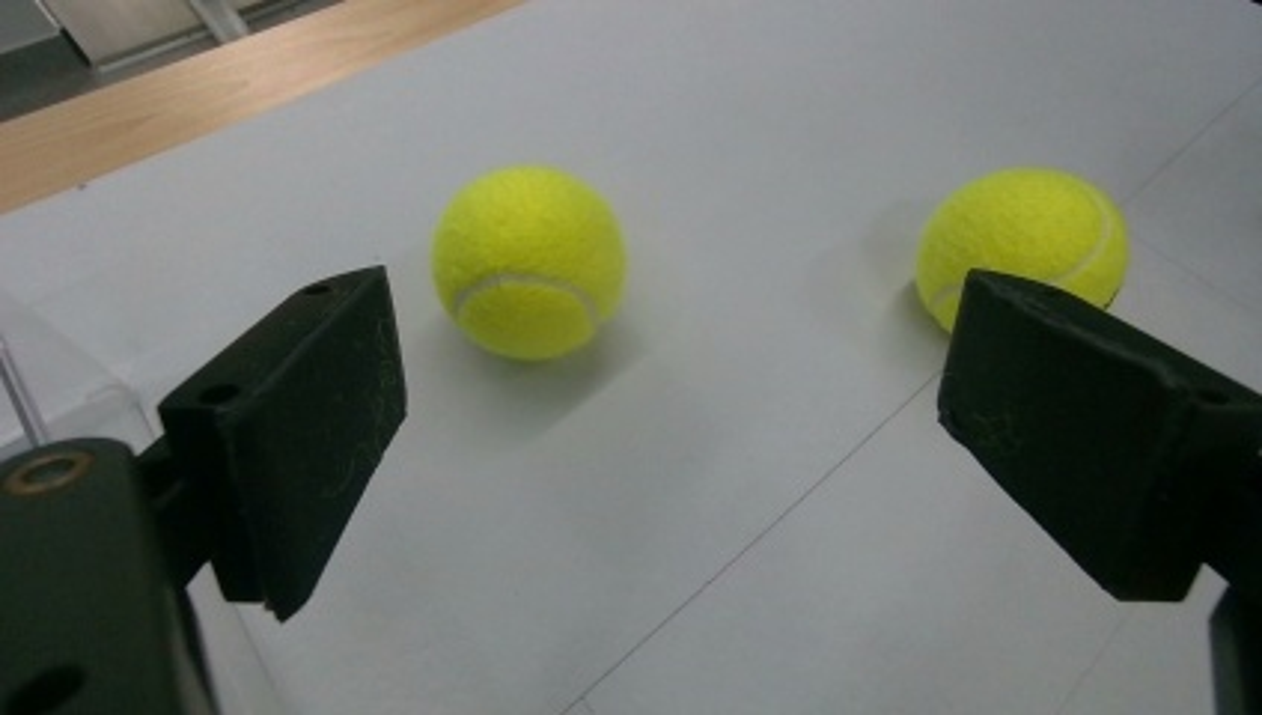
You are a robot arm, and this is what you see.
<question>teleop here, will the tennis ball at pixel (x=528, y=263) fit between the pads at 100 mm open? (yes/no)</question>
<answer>yes</answer>
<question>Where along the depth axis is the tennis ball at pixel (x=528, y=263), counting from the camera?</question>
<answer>19.5 cm</answer>
